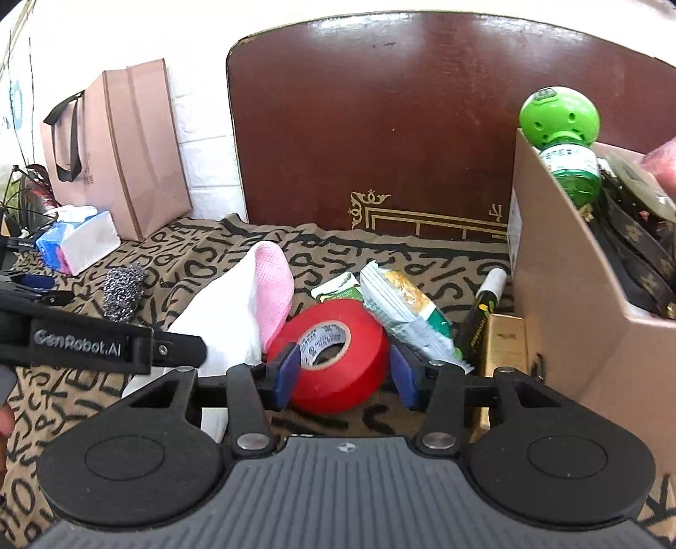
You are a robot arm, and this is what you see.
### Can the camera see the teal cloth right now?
No

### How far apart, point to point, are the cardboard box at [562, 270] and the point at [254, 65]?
About 0.379 m

